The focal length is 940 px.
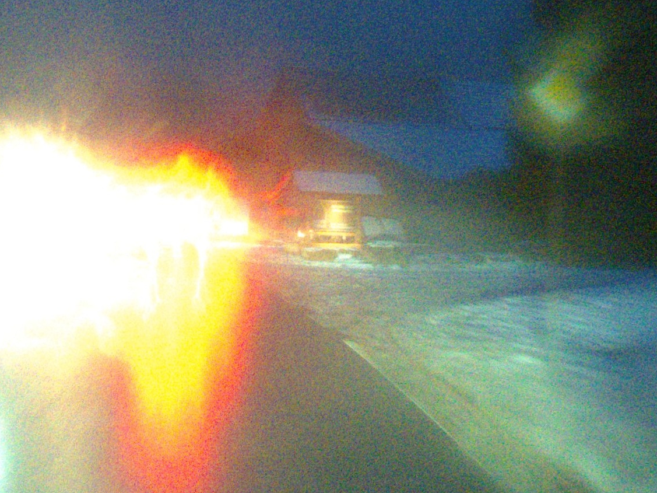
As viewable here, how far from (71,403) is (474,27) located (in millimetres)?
4630

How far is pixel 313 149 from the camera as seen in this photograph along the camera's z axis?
4715cm

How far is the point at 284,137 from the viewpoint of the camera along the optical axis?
51.7 m

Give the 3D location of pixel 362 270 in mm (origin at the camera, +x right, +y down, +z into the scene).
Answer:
(845, 570, 23852)

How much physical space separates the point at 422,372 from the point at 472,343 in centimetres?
167

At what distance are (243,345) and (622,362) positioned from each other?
432cm

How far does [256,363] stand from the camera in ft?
31.4

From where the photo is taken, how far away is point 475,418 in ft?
22.8

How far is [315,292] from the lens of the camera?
18.1 m

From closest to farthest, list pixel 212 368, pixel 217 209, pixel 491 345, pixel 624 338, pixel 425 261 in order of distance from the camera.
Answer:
pixel 212 368 → pixel 491 345 → pixel 624 338 → pixel 425 261 → pixel 217 209

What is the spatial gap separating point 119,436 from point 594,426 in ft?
10.5

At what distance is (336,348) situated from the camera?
10.7 meters

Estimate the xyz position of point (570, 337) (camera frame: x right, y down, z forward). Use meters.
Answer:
(3.09, 1.11, 12.41)

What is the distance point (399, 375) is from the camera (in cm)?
886

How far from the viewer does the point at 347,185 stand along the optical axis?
1249 inches

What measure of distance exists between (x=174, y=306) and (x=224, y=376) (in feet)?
55.3

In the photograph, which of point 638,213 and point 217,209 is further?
point 217,209

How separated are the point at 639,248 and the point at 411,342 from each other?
57.6 feet

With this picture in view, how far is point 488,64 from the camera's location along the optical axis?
844 centimetres

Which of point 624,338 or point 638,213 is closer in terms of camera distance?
point 624,338

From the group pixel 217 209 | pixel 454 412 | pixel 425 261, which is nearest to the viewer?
pixel 454 412

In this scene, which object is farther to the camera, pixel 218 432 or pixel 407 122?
pixel 407 122

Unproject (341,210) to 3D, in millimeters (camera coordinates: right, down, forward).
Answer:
(431, -1161, 32380)
